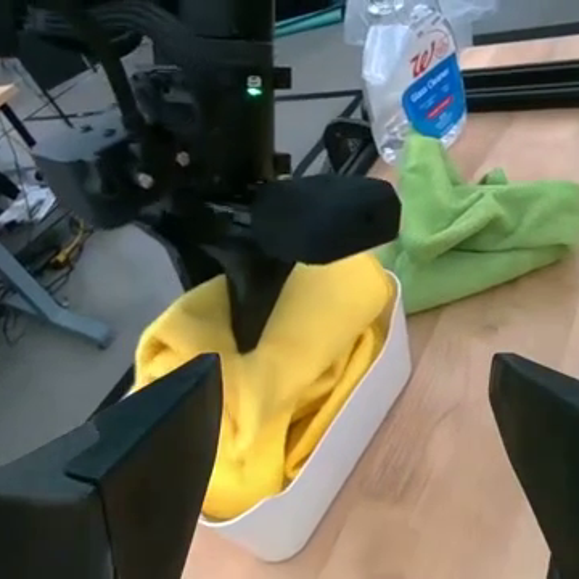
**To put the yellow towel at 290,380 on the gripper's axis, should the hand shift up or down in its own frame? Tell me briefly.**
The gripper should go down.

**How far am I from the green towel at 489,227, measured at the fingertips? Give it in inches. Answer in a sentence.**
The gap from the gripper tips to the green towel at 489,227 is around 12.7 in.

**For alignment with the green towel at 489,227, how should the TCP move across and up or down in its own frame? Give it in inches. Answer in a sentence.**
It's 5.0 in to the right and 1.3 in down in the gripper's frame.

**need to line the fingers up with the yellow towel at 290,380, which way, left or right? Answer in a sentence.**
The yellow towel at 290,380 is positioned to the gripper's left.

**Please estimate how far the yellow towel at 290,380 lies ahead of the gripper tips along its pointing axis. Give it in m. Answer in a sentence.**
The gripper's remaining advance to be level with the yellow towel at 290,380 is 0.185 m.

